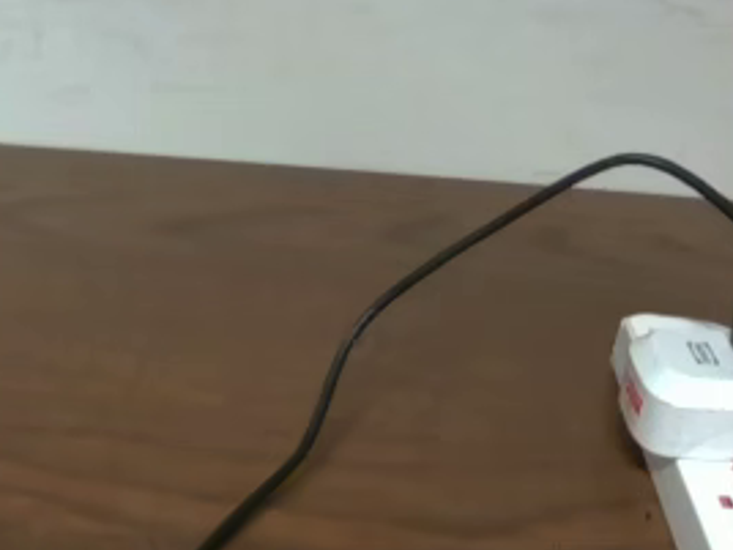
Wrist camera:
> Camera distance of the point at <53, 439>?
36 centimetres
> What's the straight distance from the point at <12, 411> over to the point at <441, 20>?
35 centimetres
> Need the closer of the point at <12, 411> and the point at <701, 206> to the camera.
the point at <12, 411>
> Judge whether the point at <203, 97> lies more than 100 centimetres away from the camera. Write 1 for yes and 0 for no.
0
